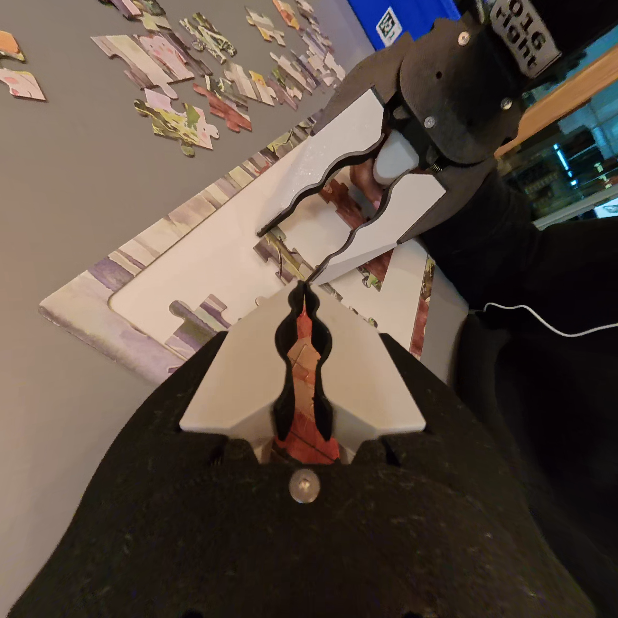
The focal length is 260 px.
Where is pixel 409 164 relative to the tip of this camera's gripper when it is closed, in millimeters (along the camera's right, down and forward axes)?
(65, -79, 16)

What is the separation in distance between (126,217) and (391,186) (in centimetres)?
14.2

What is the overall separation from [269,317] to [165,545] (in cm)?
7.1

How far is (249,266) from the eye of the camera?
0.16 metres

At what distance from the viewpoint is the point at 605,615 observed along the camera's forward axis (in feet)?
0.44

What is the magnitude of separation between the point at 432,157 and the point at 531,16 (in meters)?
0.06

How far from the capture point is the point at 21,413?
8.6 centimetres

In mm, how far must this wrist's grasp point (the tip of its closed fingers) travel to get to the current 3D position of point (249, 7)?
299

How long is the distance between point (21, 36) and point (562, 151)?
602.8 cm

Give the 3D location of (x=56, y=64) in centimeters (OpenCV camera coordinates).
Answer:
(-12.4, -12.0, 12.8)

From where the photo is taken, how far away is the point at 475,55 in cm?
13.8

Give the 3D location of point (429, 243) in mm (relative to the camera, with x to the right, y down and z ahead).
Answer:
(146, -79, 314)

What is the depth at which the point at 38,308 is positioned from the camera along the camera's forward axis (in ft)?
0.32

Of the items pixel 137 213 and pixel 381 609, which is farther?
pixel 137 213

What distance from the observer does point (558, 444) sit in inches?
7.63

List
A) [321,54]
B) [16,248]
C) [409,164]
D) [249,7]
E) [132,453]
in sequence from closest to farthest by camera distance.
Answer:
[132,453], [16,248], [409,164], [249,7], [321,54]

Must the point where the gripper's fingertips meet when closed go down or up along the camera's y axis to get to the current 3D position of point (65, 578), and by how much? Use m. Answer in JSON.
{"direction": "down", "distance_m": 0.058}

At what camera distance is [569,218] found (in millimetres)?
3267

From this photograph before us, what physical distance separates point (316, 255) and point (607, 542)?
25.2 cm

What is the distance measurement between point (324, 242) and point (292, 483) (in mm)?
181

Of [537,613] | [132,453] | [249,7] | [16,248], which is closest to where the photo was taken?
[537,613]

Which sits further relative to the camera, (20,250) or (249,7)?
(249,7)

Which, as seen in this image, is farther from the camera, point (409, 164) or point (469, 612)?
point (409, 164)

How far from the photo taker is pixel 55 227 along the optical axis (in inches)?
4.22

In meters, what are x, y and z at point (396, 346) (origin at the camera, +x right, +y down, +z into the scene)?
(0.030, 0.013, 0.090)

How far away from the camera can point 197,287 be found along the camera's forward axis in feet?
0.44

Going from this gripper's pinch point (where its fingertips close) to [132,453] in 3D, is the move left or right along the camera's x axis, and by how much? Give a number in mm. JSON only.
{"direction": "left", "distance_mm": 40}
